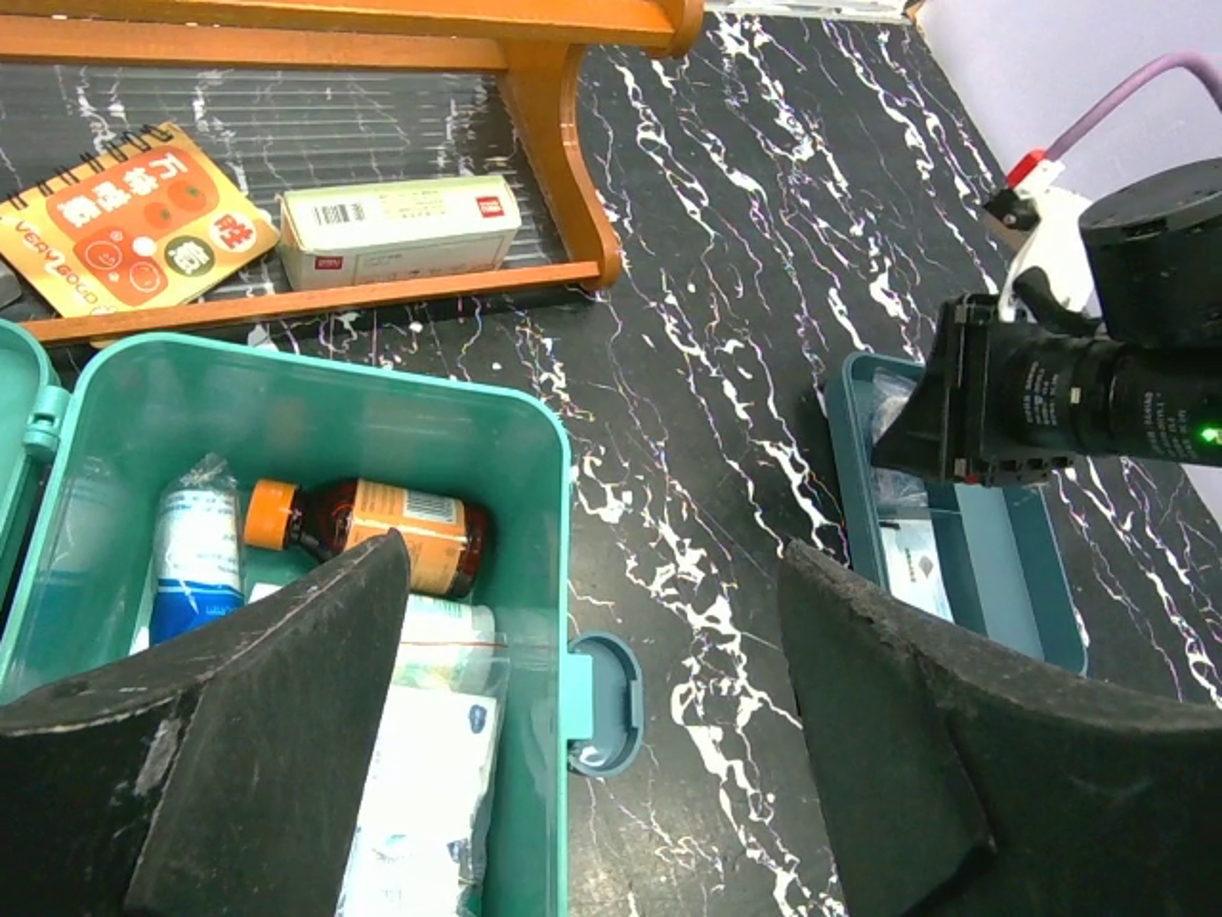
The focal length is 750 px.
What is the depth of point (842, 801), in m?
0.110
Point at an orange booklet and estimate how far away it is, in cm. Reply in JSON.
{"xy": [146, 224], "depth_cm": 35.8}
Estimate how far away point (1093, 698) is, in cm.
7.3
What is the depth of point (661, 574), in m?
0.410
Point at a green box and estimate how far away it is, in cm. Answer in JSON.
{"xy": [159, 400], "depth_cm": 26.0}
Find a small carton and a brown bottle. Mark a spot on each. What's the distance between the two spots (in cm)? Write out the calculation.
Small carton: at (392, 230), depth ≈ 36.0 cm
Brown bottle: at (333, 516), depth ≈ 31.2 cm
Offset across the image ≈ 13.5 cm
Depth offset = 36.0 - 31.2 = 4.8 cm
Distance = √(offset across the image² + depth offset²) = √(13.5² + 4.8²) = 14.3 cm
